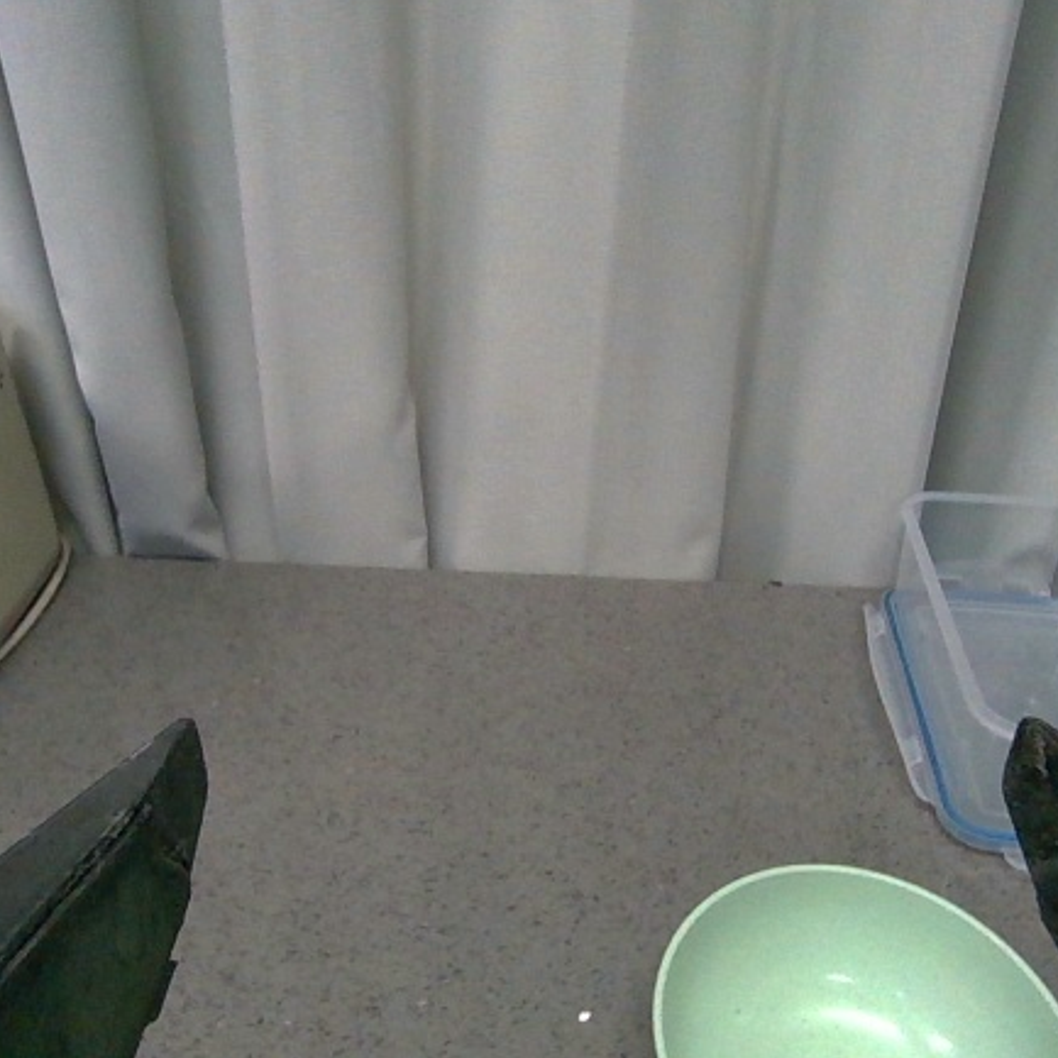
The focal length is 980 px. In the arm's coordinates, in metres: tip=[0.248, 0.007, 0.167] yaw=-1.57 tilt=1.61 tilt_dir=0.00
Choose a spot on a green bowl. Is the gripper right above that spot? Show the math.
Green bowl: pixel (873, 1003)
Spot straight below the gripper: below the image
Gap right in the image ≈ 0.123 m
Gap up in the image ≈ 0.161 m
Image right, in the arm's axes = (cos(yaw), sin(yaw)) = (cos(-1.57), sin(-1.57)) = (0.001, -1.000)
Image up, in the arm's axes = (-sin(yaw), cos(yaw)) = (1.000, 0.001)
Move = gap right × image right + gap up × image up = 0.123 × (0.001, -1.000) + 0.161 × (1.000, 0.001) = (0.161, -0.123) m
Goal = tip + move = (0.248, 0.007) + (0.161, -0.123) = (0.409, -0.116) m
Length of the move = √(0.161² + (-0.123)²) = 0.203 m
Lined up (within 0.02 m)? 0.203 ≥ 0.02, so no
